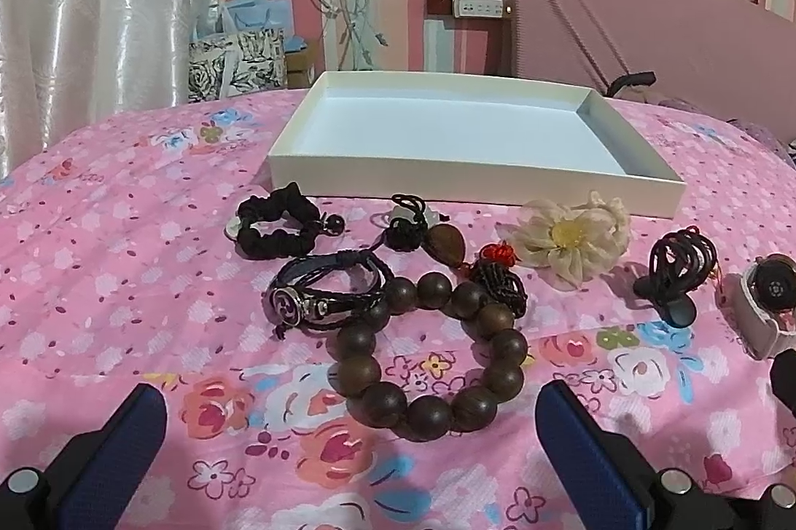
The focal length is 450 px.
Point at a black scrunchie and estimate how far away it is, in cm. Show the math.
Position in the image: (281, 242)
Edges: (235, 240), (319, 211)
Size in pixels = √((319 − 235)² + (240 − 211)²) = 89 px
Actual size ≈ 5.9 cm
Distance = focal length × actual size / size in pixels = 450 × 5.9 / 89 = 29.8 cm
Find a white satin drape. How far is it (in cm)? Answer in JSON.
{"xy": [99, 42], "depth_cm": 54.2}
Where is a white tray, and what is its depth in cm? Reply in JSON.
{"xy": [367, 134], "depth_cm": 42.2}
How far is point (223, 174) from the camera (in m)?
0.359
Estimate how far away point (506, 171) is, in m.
0.297
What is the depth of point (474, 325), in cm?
22.2
